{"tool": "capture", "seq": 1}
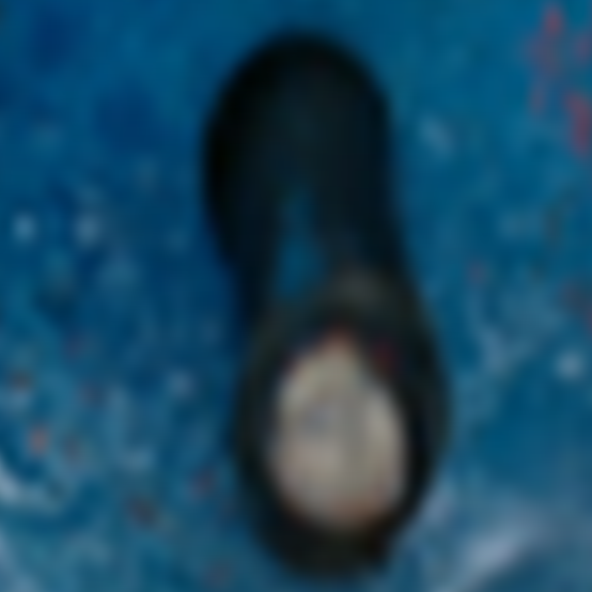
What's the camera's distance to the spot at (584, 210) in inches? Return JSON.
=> {"estimate_in": 4}
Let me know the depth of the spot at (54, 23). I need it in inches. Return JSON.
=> {"estimate_in": 4}
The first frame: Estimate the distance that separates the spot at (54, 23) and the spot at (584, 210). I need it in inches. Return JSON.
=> {"estimate_in": 2}
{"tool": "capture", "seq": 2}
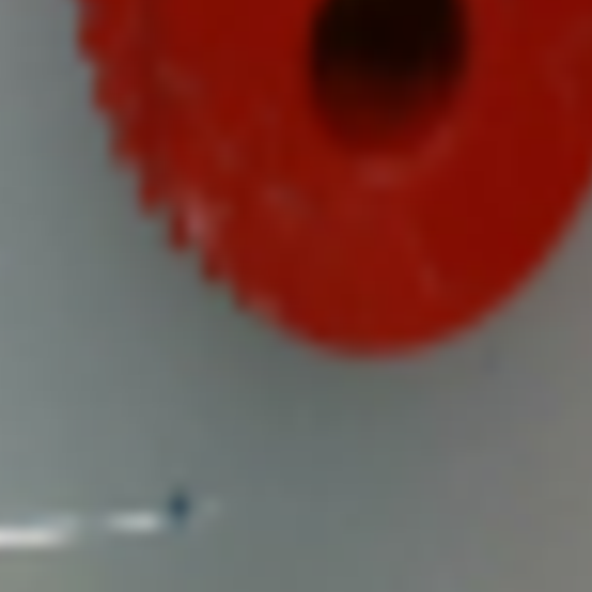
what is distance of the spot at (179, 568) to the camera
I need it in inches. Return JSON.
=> {"estimate_in": 15}
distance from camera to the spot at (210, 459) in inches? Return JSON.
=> {"estimate_in": 14}
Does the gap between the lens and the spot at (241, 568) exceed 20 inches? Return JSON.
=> {"estimate": false}
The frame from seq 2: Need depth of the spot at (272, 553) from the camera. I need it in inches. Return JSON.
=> {"estimate_in": 15}
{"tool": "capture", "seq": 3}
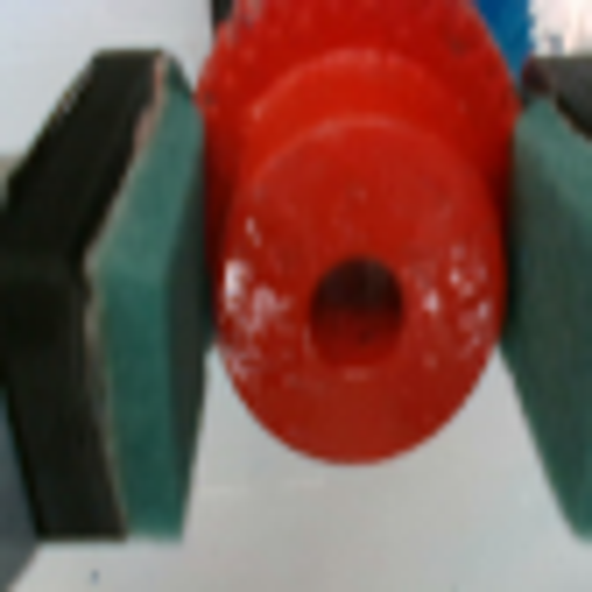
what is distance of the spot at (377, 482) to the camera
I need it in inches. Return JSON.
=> {"estimate_in": 15}
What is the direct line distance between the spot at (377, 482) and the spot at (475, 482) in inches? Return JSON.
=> {"estimate_in": 3}
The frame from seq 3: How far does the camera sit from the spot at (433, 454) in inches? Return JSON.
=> {"estimate_in": 15}
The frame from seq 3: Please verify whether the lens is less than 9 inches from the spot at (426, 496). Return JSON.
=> {"estimate": false}
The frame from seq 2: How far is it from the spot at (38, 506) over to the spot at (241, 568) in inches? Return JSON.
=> {"estimate_in": 3}
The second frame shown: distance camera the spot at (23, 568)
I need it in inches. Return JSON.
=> {"estimate_in": 15}
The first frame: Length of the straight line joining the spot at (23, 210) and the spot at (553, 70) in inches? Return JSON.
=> {"estimate_in": 2}
